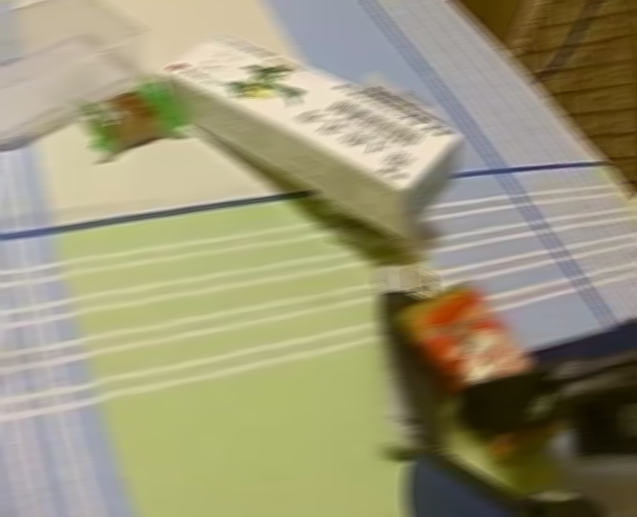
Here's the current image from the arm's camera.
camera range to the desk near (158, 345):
23.6 centimeters
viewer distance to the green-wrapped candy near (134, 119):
29.0 centimeters
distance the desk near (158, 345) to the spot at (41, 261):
5.5 centimeters
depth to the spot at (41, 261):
24.3 centimeters
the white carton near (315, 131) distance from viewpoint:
26.5 centimeters
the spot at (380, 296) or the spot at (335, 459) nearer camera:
the spot at (335, 459)
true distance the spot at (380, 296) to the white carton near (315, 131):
6.9 centimeters
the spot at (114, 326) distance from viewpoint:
23.5 centimeters
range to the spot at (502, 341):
24.4 centimeters
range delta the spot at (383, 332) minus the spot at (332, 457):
4.2 centimeters
